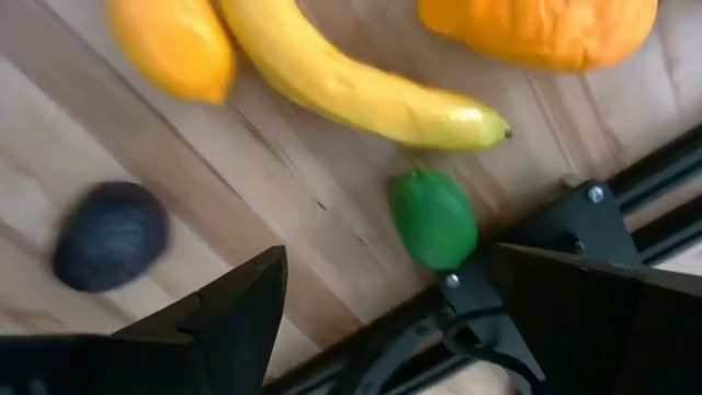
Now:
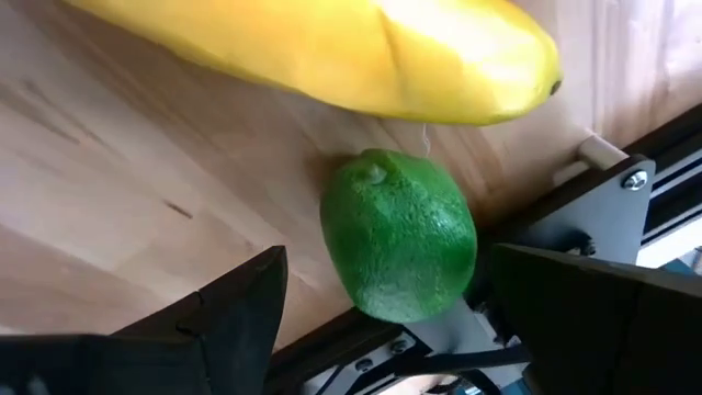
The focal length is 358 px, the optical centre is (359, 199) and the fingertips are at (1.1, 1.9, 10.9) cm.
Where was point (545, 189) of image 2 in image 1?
[541, 206]
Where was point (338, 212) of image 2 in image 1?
[398, 207]
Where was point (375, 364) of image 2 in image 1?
[430, 332]
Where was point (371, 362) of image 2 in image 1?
[427, 330]
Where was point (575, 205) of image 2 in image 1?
[558, 213]
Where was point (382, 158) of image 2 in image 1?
[417, 169]
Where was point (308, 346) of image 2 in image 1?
[382, 318]
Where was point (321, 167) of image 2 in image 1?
[390, 183]
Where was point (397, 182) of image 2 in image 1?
[424, 179]
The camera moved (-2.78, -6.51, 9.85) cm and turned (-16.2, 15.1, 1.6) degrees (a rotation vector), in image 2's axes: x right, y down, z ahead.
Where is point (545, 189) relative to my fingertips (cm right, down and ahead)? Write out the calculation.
Match in image 1: (541, 206)
Lens distortion: small
With the camera's turn undone = (541, 206) rotated by (16.2, -15.1, -1.6) degrees = (437, 102)
Disparity in x = 437 - 545 = -108 px
Pixels from centre = 437 - 359 = 78 px
Depth = (focal length * move right - pixels from centre * move ahead) / disparity = (358 * (-2.78) - 78 * 9.85) / (-108) = (-995.24 - 768.3) / (-108) = -1763.54 / (-108) = 16.3 cm
Right of the camera = (x - centre x) * depth / focal length = (545 - 359) * 16.3 / 358 = 8.5 cm
Down from the camera = (y - centre y) * depth / focal length = (189 - 199) * 16.3 / 358 = -0.5 cm
From the fingertips = (right, down, depth) - fingertips = (8.5, -0.5, 16.3) - (1.1, 1.9, 10.9) = (7.4, -2.4, 5.4) cm
Between the fingers? no
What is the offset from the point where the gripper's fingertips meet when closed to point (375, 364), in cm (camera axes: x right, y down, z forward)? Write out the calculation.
Match in image 1: (430, 332)
Lens distortion: small
With the camera's turn undone = (430, 332) rotated by (16.2, -15.1, -1.6) degrees = (335, 223)
Disparity in y = 223 - 364 = -141 px
Pixels from centre = 223 - 199 = 24 px
Depth = (focal length * move down - pixels from centre * move ahead) / disparity = (358 * (-6.51) - 24 * 9.85) / (-141) = (-2330.58 - 236.4) / (-141) = -2566.98 / (-141) = 18.2 cm
Right of the camera = (x - centre x) * depth / focal length = (375 - 359) * 18.2 / 358 = 0.8 cm
Down from the camera = (y - centre y) * depth / focal length = (364 - 199) * 18.2 / 358 = 8.4 cm
From the fingertips = (right, down, depth) - fingertips = (0.8, 8.4, 18.2) - (1.1, 1.9, 10.9) = (-0.3, 6.5, 7.3) cm
Between the fingers? no
